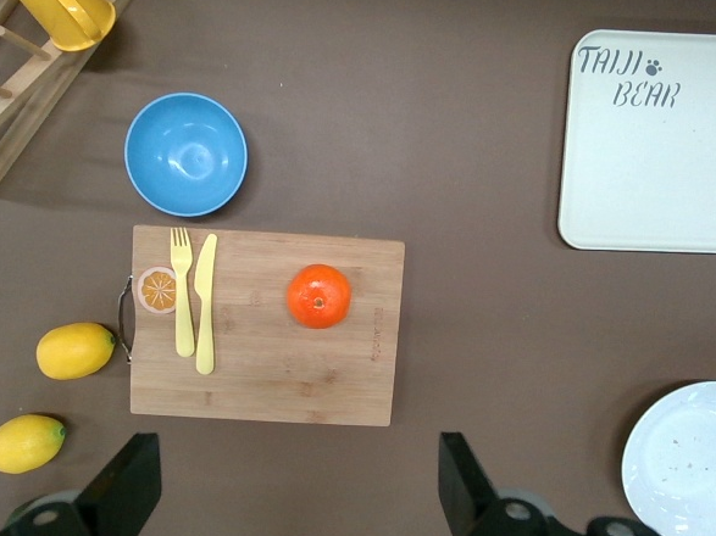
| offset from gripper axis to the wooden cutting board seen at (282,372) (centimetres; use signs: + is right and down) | -5.1, 11.0 |
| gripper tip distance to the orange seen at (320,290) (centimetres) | 36.2 |
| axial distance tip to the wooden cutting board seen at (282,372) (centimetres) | 41.9 |
